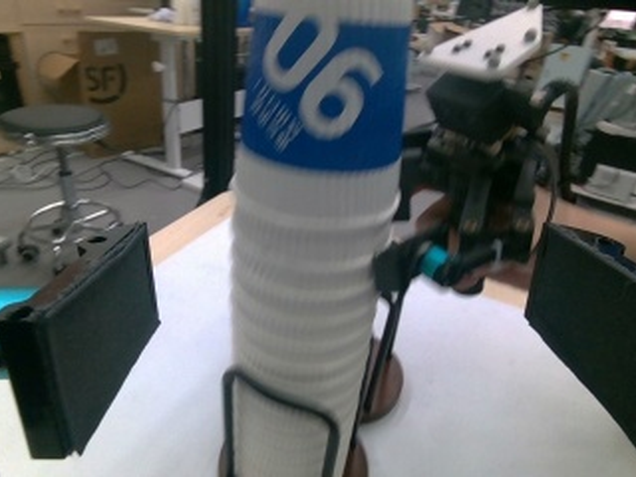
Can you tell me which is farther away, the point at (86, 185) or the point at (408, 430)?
point at (86, 185)
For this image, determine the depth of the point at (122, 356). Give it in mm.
77
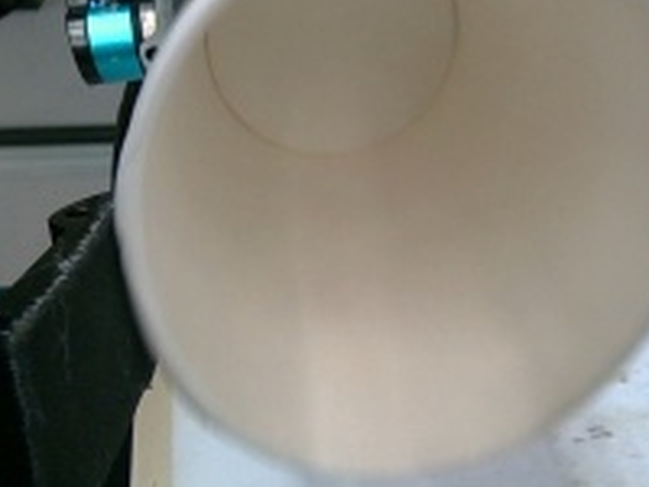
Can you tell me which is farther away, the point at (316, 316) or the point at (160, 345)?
point at (316, 316)
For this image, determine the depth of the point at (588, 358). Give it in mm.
108
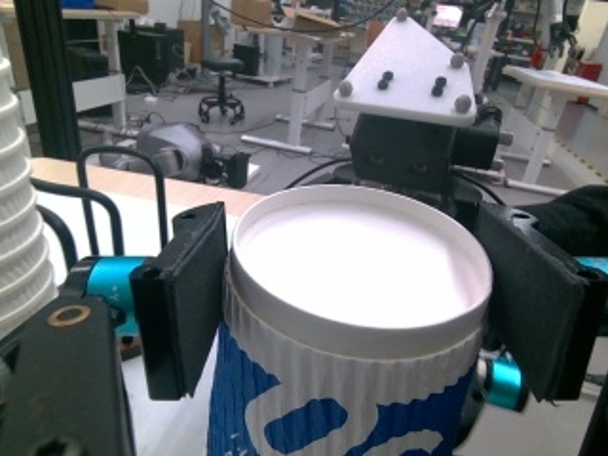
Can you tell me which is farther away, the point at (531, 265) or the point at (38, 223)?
point at (38, 223)
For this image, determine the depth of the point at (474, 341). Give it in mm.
81
